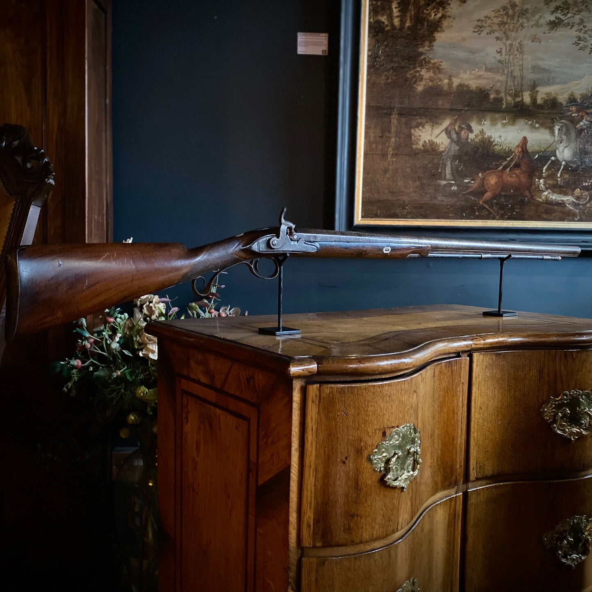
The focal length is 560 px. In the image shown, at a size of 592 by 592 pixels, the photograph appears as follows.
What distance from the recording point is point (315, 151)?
248 cm

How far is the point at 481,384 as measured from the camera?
4.57 feet

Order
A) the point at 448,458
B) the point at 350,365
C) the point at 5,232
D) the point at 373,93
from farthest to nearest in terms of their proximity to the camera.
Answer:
the point at 373,93 → the point at 5,232 → the point at 448,458 → the point at 350,365

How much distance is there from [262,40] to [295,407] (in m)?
1.91

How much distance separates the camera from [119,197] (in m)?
2.42

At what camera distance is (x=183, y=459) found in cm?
137

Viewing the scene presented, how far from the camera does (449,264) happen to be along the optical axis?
8.49 feet

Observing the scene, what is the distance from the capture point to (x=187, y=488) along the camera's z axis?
136cm

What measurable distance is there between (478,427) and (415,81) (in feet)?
5.44

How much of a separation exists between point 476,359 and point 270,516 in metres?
0.64

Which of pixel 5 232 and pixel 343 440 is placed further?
pixel 5 232

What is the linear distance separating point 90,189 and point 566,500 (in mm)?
1860

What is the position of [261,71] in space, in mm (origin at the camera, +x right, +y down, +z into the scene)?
(-152, -984, 2439)

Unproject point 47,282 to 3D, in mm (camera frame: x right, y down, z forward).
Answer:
(-435, -23, 976)

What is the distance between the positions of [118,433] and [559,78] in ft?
8.26

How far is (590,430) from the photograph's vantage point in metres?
1.50

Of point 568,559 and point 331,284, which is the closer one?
point 568,559

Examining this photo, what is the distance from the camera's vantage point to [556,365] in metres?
1.46

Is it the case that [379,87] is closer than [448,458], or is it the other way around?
[448,458]

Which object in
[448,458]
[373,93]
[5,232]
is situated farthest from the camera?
[373,93]

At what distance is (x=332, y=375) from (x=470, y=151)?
1.77 meters

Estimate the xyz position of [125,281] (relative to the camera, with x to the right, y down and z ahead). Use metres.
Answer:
(-0.33, -0.03, 1.09)

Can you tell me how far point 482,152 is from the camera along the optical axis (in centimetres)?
251
